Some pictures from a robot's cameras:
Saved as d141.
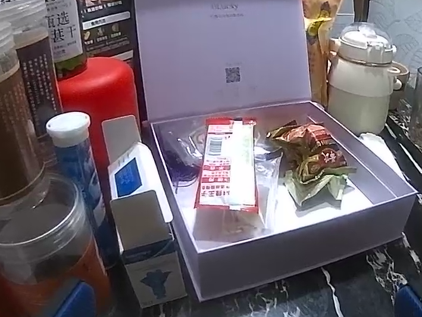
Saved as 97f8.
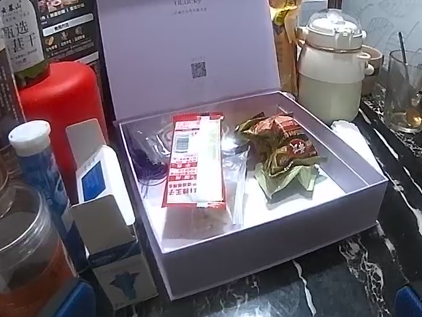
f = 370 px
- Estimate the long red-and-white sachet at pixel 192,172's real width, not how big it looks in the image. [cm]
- 5.4 centimeters
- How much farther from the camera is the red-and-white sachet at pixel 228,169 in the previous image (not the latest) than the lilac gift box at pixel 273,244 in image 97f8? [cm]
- 5.7 centimeters
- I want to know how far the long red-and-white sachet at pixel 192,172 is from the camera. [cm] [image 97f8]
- 35.4 centimeters
